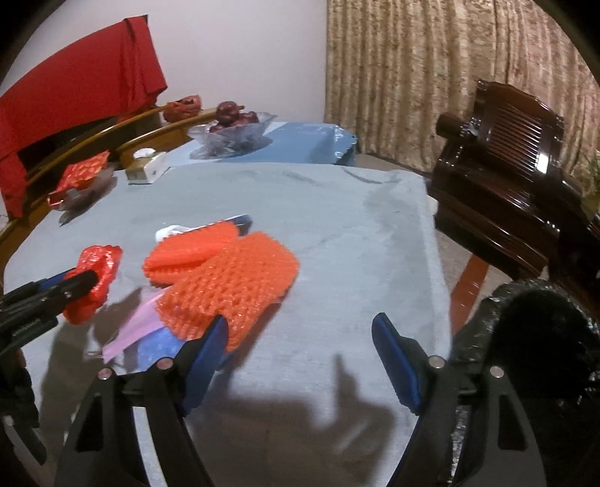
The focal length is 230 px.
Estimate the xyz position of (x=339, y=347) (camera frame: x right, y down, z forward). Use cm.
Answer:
(3.2, 7.5, 17.5)

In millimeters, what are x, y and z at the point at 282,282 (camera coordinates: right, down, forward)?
(-15, 23, 189)

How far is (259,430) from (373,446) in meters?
0.080

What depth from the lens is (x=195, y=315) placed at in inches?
5.02

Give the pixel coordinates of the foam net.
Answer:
(229, 289)

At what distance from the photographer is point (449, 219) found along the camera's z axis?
1024 millimetres

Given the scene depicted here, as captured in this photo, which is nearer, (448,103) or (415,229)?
(415,229)

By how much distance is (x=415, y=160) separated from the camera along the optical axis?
178.2 cm

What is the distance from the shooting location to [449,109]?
1.280 meters

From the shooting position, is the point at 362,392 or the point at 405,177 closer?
the point at 362,392

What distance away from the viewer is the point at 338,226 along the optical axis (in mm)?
293

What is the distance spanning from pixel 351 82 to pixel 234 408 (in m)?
2.512

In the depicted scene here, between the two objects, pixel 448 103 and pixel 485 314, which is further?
pixel 448 103

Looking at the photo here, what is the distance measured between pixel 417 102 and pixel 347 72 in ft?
2.597

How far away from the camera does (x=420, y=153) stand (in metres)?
1.709

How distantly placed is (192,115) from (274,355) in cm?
145.1

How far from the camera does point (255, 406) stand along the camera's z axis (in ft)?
0.461

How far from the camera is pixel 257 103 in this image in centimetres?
167.5
